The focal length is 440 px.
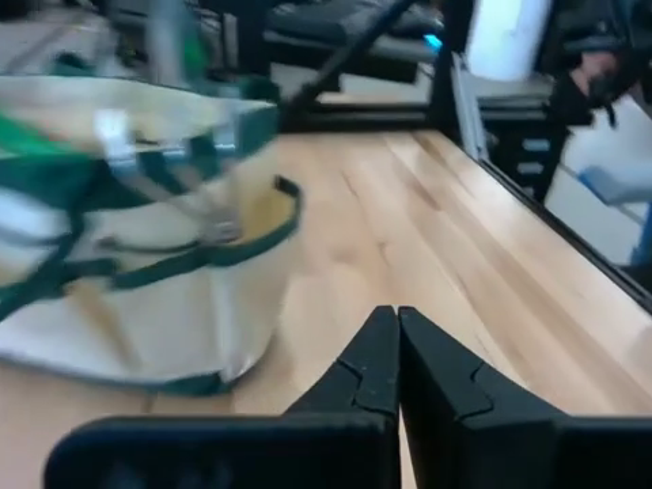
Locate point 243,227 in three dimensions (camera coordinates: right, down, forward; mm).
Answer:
(-36, -8, 198)

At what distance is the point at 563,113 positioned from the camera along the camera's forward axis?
68.8 centimetres

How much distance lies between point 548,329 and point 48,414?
32.4cm

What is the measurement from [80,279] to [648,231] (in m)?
0.854

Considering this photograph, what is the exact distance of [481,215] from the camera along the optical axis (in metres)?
0.447

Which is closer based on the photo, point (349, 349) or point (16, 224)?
point (349, 349)

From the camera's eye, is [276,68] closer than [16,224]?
No

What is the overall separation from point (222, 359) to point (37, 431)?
0.104 metres

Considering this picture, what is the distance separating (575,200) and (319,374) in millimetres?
655

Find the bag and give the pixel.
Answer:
[97, 231]

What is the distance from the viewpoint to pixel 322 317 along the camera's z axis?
317 millimetres

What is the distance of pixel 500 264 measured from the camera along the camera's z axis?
37.8 cm

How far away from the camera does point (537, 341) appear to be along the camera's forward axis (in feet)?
0.994

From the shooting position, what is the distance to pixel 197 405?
254 millimetres

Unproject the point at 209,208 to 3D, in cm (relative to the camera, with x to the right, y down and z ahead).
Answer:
(-4.7, -1.5, 18.2)

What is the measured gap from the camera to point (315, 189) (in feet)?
1.570

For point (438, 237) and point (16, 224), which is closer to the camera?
point (16, 224)

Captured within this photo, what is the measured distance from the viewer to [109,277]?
183mm
